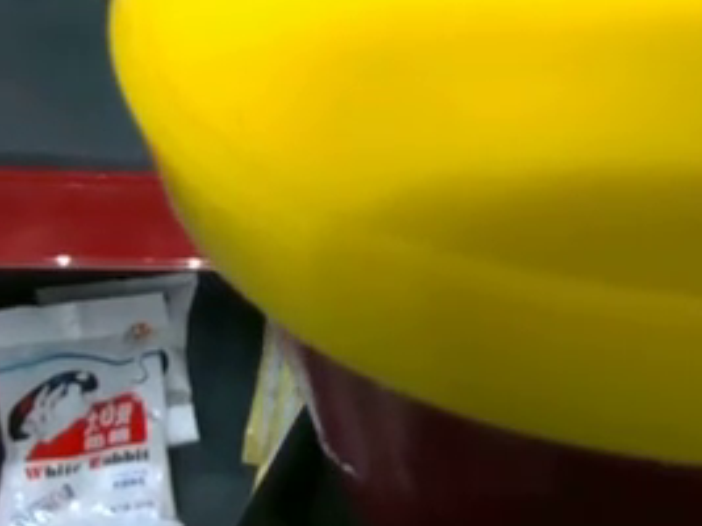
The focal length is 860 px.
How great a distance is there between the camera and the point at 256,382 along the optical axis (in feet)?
2.580

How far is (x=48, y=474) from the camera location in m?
0.707

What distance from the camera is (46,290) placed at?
2.680ft

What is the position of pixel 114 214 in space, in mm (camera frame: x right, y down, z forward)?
(-92, -19, 366)

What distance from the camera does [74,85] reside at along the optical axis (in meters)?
0.401

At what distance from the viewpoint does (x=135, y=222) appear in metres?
0.366

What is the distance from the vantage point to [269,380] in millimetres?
774

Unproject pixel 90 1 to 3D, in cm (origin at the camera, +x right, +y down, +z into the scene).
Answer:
(-12.4, -12.8, 45.3)

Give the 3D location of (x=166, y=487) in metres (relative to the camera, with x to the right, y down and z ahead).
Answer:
(-0.144, 0.181, 0.711)

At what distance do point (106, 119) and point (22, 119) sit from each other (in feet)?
0.106

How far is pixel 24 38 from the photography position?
0.428 meters

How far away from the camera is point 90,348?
0.764 meters

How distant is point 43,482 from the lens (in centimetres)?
70.5
